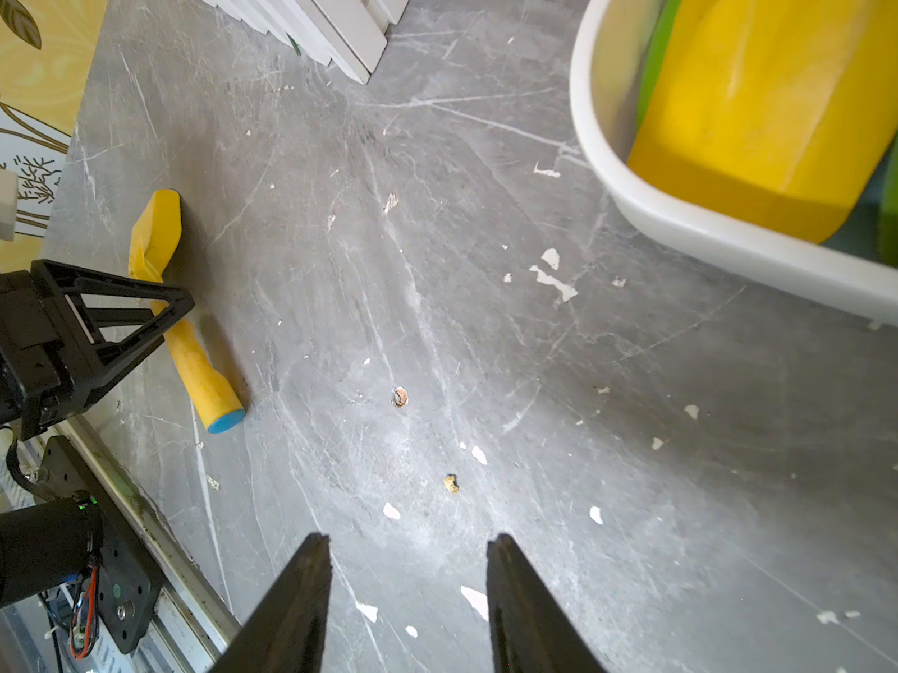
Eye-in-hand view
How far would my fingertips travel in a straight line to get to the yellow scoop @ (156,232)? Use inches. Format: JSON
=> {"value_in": 11.5}
